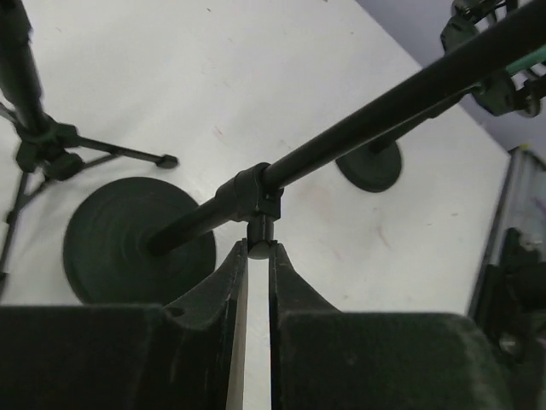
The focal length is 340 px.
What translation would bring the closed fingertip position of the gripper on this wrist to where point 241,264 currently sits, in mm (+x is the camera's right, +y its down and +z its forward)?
(-5, 0, -34)

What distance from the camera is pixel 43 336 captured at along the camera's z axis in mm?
32

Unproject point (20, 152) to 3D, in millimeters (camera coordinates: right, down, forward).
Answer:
(-163, -36, 211)

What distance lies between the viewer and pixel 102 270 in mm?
245

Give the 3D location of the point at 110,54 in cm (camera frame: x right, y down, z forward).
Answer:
(-17.5, -16.4, 35.0)

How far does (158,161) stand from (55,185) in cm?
8.9

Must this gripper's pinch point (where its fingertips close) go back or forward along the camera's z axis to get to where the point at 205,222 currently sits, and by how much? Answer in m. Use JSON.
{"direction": "forward", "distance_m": 0.034}

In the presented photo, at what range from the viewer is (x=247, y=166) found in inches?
14.71

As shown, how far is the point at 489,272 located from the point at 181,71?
49.3cm

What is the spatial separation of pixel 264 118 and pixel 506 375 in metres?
0.448

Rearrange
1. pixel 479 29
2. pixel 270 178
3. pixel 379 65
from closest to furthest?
pixel 270 178, pixel 479 29, pixel 379 65

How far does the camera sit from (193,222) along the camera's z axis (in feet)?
0.628

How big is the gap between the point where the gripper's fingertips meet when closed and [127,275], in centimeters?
15.1

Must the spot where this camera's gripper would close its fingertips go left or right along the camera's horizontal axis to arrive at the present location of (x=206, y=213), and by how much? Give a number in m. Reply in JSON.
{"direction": "left", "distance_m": 0.030}

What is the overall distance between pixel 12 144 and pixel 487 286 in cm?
57.7

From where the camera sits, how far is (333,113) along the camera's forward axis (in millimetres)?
459

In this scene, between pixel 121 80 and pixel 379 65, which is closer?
pixel 121 80

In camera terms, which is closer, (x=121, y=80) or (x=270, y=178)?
(x=270, y=178)

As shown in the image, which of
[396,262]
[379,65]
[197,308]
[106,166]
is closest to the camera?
[197,308]

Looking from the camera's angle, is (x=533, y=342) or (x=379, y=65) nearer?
(x=533, y=342)

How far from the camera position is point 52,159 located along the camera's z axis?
22.4 cm

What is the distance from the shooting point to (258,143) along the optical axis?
39.0cm

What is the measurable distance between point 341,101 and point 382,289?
26.2 cm

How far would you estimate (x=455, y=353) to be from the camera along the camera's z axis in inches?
1.25

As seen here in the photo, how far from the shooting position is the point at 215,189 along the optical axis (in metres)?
0.348

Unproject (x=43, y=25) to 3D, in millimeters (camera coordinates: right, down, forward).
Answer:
(-231, -184, 331)

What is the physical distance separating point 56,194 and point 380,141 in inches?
14.12
